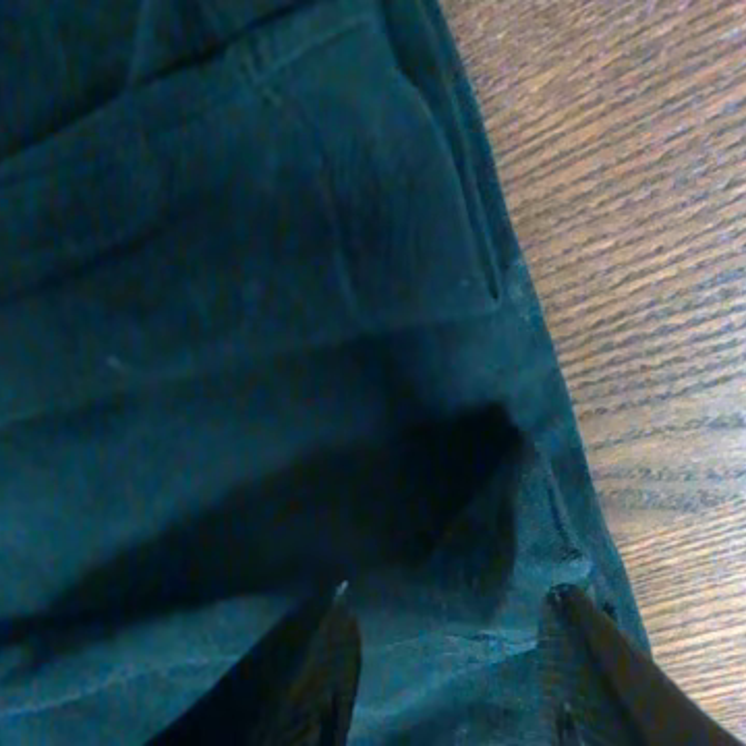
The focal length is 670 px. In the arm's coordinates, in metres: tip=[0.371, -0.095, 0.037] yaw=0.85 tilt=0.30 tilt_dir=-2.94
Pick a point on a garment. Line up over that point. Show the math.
Garment: at (177, 392)
Where the gripper would land: (492, 503)
Gap right in the picture ~ -0.068 m
Gap up in the picture ~ 0.017 m
Picture right, in the arm's axes = (cos(yaw), sin(yaw)) = (cos(0.85), sin(0.85)) = (0.660, 0.751)
Picture up, in the arm's axes = (-sin(yaw), cos(yaw)) = (-0.751, 0.660)
Move = gap right * picture right + gap up * picture up = -0.068 * (0.660, 0.751) + 0.017 * (-0.751, 0.660) = (-0.058, -0.040) m
Target = tip + move = (0.371, -0.095) + (-0.058, -0.040) = (0.313, -0.135) m
Length of the move = sqrt((-0.058)**2 + (-0.040)**2) = 0.070 m
Lined up before the move (within 0.02 m)? 0.070 >= 0.02, so no
